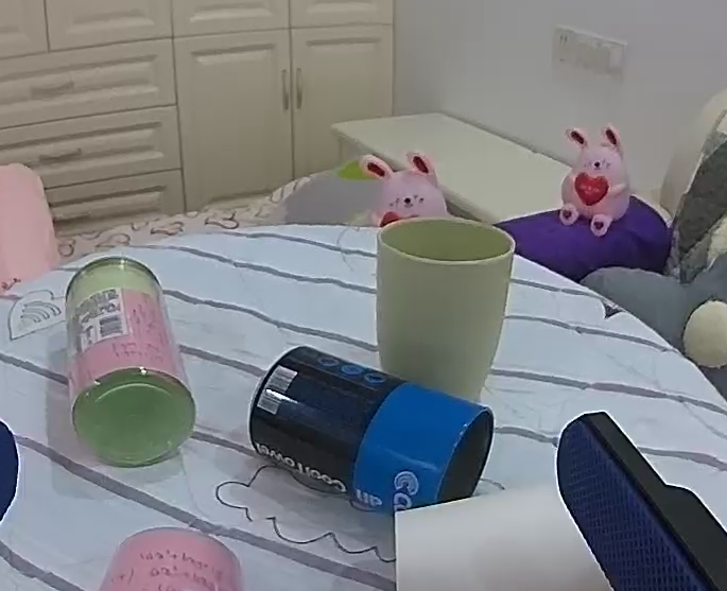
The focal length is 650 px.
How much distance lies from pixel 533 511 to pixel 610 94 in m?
1.379

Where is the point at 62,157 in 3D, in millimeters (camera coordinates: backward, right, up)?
(-1889, -954, 430)

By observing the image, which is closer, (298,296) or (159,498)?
(159,498)

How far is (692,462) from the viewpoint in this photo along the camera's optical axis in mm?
336

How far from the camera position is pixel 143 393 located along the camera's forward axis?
0.317 meters

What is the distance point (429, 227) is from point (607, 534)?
32.2 centimetres

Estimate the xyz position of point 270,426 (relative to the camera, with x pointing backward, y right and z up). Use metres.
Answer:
(-0.317, -0.045, -0.065)

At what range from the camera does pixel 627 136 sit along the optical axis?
1384 mm

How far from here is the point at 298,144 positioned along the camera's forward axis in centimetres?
223.5

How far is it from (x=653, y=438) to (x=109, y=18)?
193.0cm

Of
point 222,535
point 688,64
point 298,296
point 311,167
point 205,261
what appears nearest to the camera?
point 222,535

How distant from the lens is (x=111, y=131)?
192.5 cm

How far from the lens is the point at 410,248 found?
0.399m

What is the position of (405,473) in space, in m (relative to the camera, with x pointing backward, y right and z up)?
(-0.280, 0.020, -0.078)

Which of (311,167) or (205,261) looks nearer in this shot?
(205,261)

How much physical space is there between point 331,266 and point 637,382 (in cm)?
26.7

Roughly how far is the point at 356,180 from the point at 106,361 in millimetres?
1252

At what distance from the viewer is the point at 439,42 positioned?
6.442ft

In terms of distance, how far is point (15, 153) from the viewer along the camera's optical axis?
5.941 ft

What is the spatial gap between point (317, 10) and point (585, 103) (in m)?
1.027

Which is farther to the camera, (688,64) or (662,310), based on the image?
(688,64)

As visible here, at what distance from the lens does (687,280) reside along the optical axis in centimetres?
91.5

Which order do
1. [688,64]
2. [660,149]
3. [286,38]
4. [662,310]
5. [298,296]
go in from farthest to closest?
[286,38] > [660,149] > [688,64] > [662,310] > [298,296]
